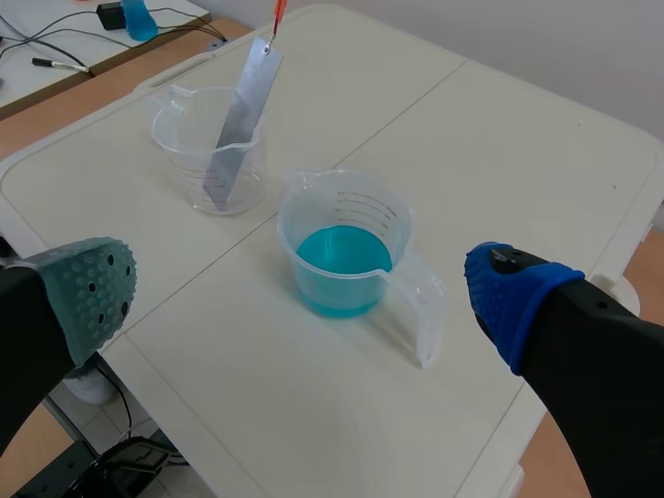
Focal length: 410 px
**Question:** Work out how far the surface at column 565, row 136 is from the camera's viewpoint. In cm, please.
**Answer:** 45.5

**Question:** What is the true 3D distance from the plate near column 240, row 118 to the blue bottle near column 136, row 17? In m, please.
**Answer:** 0.822

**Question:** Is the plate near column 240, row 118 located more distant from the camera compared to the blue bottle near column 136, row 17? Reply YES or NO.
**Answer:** NO

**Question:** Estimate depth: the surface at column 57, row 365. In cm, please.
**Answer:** 8.6

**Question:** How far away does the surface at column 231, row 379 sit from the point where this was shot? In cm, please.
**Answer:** 29.9

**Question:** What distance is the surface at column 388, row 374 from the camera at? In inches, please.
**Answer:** 11.9

